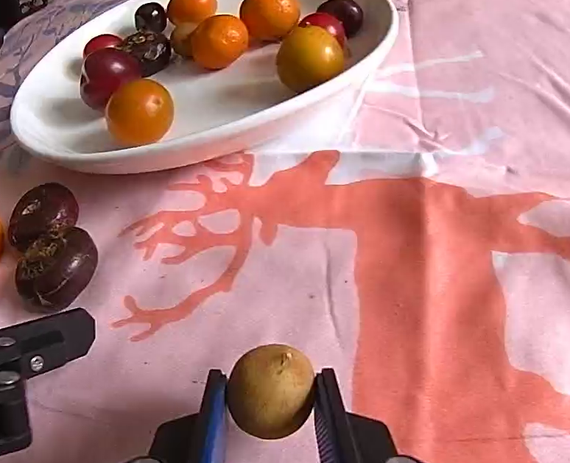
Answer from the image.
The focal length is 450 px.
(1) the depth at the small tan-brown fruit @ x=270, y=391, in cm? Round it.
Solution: Roughly 10 cm.
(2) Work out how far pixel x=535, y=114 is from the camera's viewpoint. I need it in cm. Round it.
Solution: It's about 21 cm away.
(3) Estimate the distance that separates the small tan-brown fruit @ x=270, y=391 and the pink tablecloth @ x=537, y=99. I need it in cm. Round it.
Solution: approx 22 cm
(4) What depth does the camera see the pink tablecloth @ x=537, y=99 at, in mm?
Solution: Depth: 220 mm.
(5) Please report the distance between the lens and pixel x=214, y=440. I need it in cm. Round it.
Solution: It's about 9 cm away.
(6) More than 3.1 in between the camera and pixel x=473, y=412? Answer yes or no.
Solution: yes
